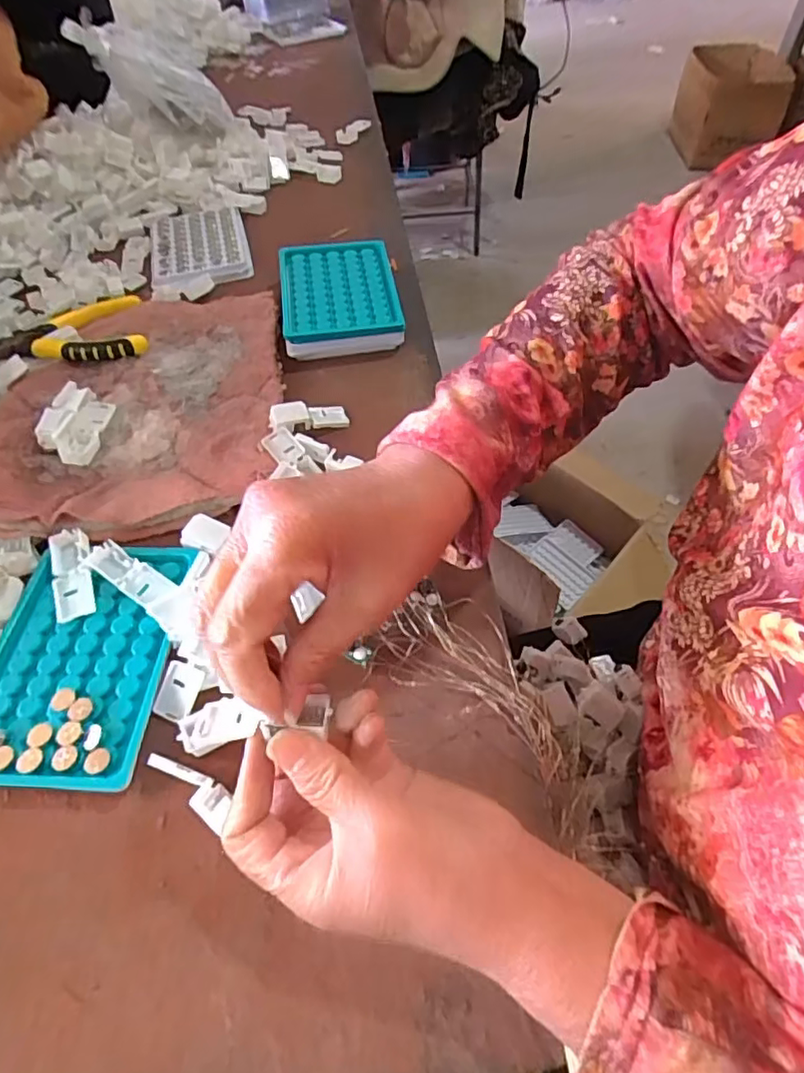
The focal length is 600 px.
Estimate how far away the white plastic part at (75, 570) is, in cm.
35.0
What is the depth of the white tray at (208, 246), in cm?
60.2
